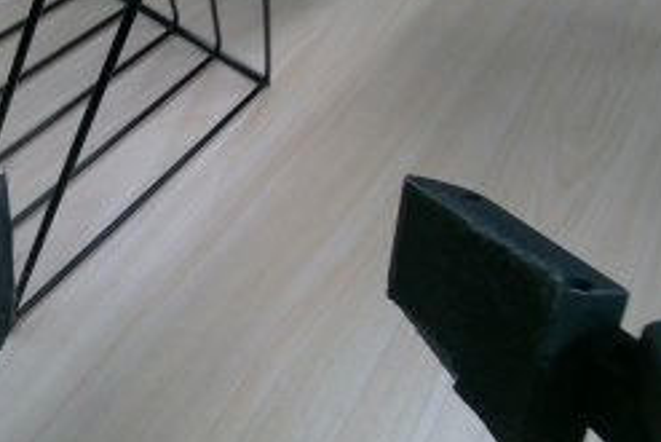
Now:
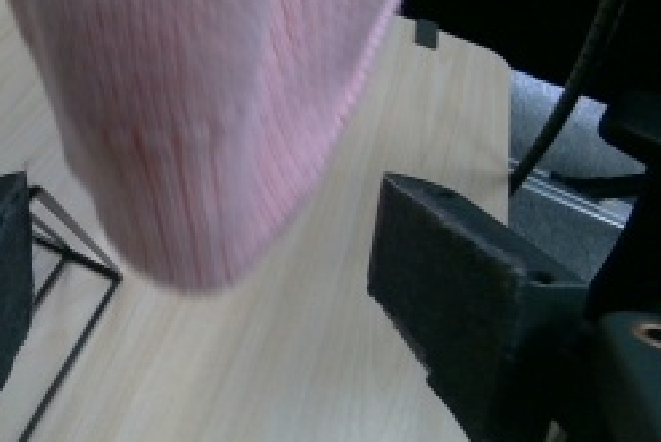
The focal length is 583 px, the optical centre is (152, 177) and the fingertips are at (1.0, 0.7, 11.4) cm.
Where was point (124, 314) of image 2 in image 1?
[267, 114]
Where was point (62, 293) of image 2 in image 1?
[205, 86]
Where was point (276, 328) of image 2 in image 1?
[429, 156]
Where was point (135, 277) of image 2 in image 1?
[284, 83]
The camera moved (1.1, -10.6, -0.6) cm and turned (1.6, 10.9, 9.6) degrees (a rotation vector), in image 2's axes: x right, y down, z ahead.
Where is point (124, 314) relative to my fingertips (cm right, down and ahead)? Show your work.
Same point in image 1: (267, 114)
Lens distortion: small
Corrected for the turn = (267, 114) rotated by (-1.6, -10.9, -9.6) degrees = (145, 123)
Parallax in y = 123 - 314 = -191 px
Pixels from centre = 123 - 177 = -54 px
Depth = (focal length * move down - pixels from centre * move ahead) / parallax = (583 * (-10.6) - (-54) * (-0.6)) / (-191) = (-6179.8 - 32.4) / (-191) = -6212.2 / (-191) = 32.5 cm
Right of the camera = (x - centre x) * depth / focal length = (124 - 152) * 32.5 / 583 = -1.6 cm
Down from the camera = (y - centre y) * depth / focal length = (314 - 177) * 32.5 / 583 = 7.6 cm
Offset = (right, down, depth) - fingertips = (-1.6, 7.6, 32.5) - (1.0, 0.7, 11.4) = (-2.6, 6.9, 21.1) cm
If I closed now, would that point be between the fingertips? no
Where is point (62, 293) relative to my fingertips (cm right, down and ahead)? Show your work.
Same point in image 1: (205, 86)
Lens distortion: small
Corrected for the turn = (205, 86) rotated by (-1.6, -10.9, -9.6) degrees = (80, 104)
Parallax in y = 104 - 293 = -189 px
Pixels from centre = 104 - 177 = -73 px
Depth = (focal length * move down - pixels from centre * move ahead) / parallax = (583 * (-10.6) - (-73) * (-0.6)) / (-189) = (-6179.8 - 43.8) / (-189) = -6223.6 / (-189) = 32.9 cm
Right of the camera = (x - centre x) * depth / focal length = (62 - 152) * 32.9 / 583 = -5.1 cm
Down from the camera = (y - centre y) * depth / focal length = (293 - 177) * 32.9 / 583 = 6.5 cm
Offset = (right, down, depth) - fingertips = (-5.1, 6.5, 32.9) - (1.0, 0.7, 11.4) = (-6.1, 5.8, 21.5) cm
If I closed now, would that point be between the fingertips? no
